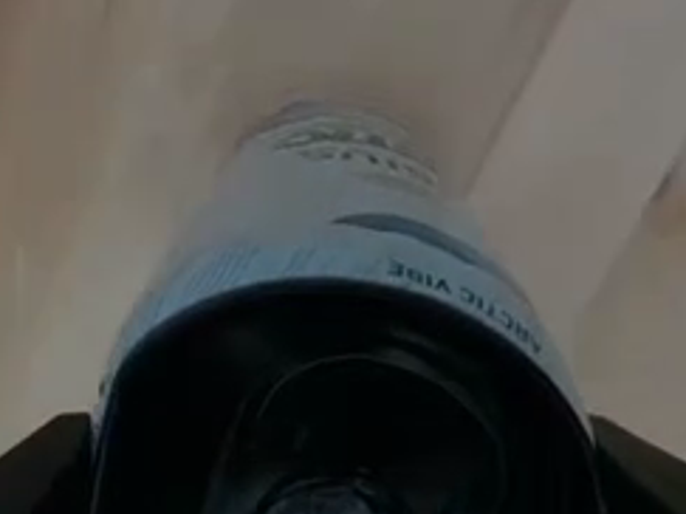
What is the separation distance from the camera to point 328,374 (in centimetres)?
9.0

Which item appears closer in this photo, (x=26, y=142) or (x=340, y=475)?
(x=340, y=475)

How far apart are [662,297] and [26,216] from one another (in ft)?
0.58

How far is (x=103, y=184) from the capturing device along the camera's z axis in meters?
0.24

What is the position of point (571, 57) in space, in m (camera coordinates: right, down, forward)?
(0.057, -0.050, 0.241)

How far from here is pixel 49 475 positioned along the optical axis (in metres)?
0.08

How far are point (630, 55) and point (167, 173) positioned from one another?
123 mm

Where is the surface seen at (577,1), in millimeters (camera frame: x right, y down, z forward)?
(57, -63, 237)

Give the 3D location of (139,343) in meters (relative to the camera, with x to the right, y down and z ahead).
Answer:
(-0.020, 0.009, 0.089)

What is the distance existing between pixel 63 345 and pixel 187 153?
67 mm

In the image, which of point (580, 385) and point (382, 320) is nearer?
point (382, 320)

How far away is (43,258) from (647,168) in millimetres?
165

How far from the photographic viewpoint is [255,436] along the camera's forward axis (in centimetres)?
9.1

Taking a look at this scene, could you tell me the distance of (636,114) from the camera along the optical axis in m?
0.25

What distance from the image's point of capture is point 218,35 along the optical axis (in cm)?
23.1

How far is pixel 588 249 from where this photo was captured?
0.26 meters

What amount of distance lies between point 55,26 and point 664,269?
0.578 feet

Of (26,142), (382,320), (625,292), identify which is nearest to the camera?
(382,320)

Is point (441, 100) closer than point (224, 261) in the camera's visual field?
No

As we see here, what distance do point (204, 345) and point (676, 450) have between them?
0.23 m

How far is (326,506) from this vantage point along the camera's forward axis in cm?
9.2

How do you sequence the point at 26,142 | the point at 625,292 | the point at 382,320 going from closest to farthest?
the point at 382,320 → the point at 26,142 → the point at 625,292

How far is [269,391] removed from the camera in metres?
0.09
